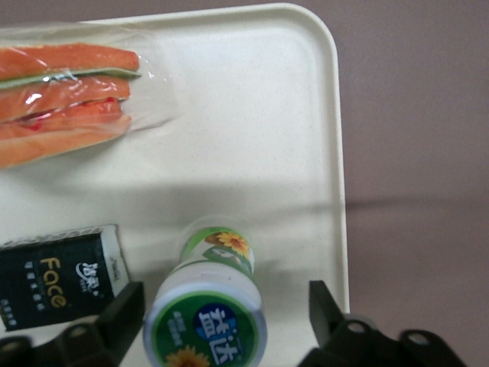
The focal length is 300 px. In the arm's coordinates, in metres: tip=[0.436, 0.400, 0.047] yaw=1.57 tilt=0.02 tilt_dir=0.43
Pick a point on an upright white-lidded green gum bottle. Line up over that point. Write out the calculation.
Upright white-lidded green gum bottle: at (208, 313)
Going straight down, the gripper lands at: (229, 285)
Offset right in the image ≈ -0.007 m
Offset up in the image ≈ 0.004 m
Image right, in the arm's axes = (cos(yaw), sin(yaw)) = (cos(1.57), sin(1.57)) = (0.001, 1.000)
Image up, in the arm's axes = (-sin(yaw), cos(yaw)) = (-1.000, 0.001)
Move = offset right × image right + offset up × image up = -0.007 × (0.001, 1.000) + 0.004 × (-1.000, 0.001) = (-0.004, -0.007) m
Goal = tip + move = (0.436, 0.400) + (-0.004, -0.007) = (0.432, 0.393) m
Distance to move = √((-0.004)² + (-0.007)²) = 0.008 m
Lined up before the move (within 0.02 m)? 0.008 < 0.02, so yes
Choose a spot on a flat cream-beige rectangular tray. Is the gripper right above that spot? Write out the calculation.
Flat cream-beige rectangular tray: at (306, 92)
Going straight down, the gripper lands at: (229, 285)
Offset right in the image ≈ 0.050 m
Offset up in the image ≈ 0.105 m
Image right, in the arm's axes = (cos(yaw), sin(yaw)) = (cos(1.57), sin(1.57)) = (0.001, 1.000)
Image up, in the arm's axes = (-sin(yaw), cos(yaw)) = (-1.000, 0.001)
Move = offset right × image right + offset up × image up = 0.050 × (0.001, 1.000) + 0.105 × (-1.000, 0.001) = (-0.105, 0.050) m
Goal = tip + move = (0.436, 0.400) + (-0.105, 0.050) = (0.331, 0.450) m
Distance to move = √((-0.105)² + 0.050²) = 0.116 m
Lined up (within 0.02 m)? 0.116 ≥ 0.02, so no
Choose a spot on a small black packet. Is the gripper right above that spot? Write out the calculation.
Small black packet: at (57, 275)
Going straight down, the gripper lands at: (229, 285)
Offset right in the image ≈ -0.104 m
Offset up in the image ≈ -0.002 m
Image right, in the arm's axes = (cos(yaw), sin(yaw)) = (cos(1.57), sin(1.57)) = (0.001, 1.000)
Image up, in the arm's axes = (-sin(yaw), cos(yaw)) = (-1.000, 0.001)
Move = offset right × image right + offset up × image up = -0.104 × (0.001, 1.000) + (-0.002) × (-1.000, 0.001) = (0.002, -0.104) m
Goal = tip + move = (0.436, 0.400) + (0.002, -0.104) = (0.438, 0.296) m
Distance to move = √(0.002² + (-0.104)²) = 0.104 m
Lined up (within 0.02 m)? 0.104 ≥ 0.02, so no
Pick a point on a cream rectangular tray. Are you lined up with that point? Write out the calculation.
Cream rectangular tray: at (252, 138)
Going straight down, the gripper lands at: (229, 285)
Offset right in the image ≈ 0.014 m
Offset up in the image ≈ 0.076 m
Image right, in the arm's axes = (cos(yaw), sin(yaw)) = (cos(1.57), sin(1.57)) = (0.001, 1.000)
Image up, in the arm's axes = (-sin(yaw), cos(yaw)) = (-1.000, 0.001)
Move = offset right × image right + offset up × image up = 0.014 × (0.001, 1.000) + 0.076 × (-1.000, 0.001) = (-0.076, 0.014) m
Goal = tip + move = (0.436, 0.400) + (-0.076, 0.014) = (0.360, 0.414) m
Distance to move = √((-0.076)² + 0.014²) = 0.077 m
Lined up (within 0.02 m)? 0.077 ≥ 0.02, so no
